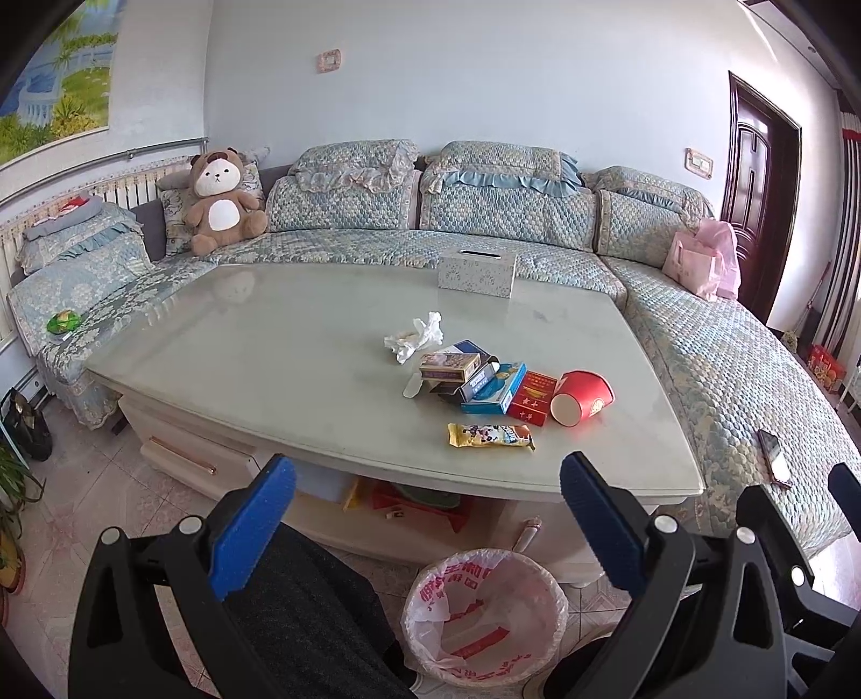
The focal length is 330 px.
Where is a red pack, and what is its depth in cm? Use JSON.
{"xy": [531, 398], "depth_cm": 45.7}
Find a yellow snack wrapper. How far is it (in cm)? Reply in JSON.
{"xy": [490, 435], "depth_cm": 39.4}
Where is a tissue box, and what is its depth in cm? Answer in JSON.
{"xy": [477, 274], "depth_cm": 78.8}
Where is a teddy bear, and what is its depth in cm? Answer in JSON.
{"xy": [221, 201], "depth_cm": 148.1}
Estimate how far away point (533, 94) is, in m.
1.402
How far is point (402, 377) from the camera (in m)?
0.531
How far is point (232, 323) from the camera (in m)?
0.685
